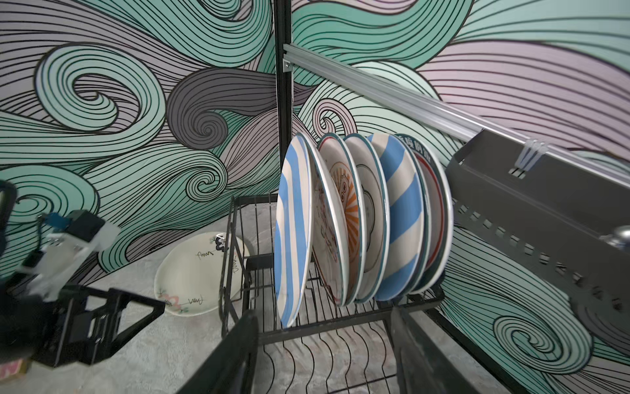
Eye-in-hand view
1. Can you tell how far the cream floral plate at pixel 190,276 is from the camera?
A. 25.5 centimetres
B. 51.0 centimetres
B
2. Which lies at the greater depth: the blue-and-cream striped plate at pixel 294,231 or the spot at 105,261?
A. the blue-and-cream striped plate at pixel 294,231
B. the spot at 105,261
B
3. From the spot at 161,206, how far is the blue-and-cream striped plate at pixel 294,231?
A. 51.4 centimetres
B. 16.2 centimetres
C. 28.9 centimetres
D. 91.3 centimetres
A
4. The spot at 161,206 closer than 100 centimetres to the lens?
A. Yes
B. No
A
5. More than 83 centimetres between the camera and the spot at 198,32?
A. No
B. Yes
A
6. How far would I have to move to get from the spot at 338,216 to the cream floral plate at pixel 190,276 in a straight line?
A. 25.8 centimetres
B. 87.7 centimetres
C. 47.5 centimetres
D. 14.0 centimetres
C
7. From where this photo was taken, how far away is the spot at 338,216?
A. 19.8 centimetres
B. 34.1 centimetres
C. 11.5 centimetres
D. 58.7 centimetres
A
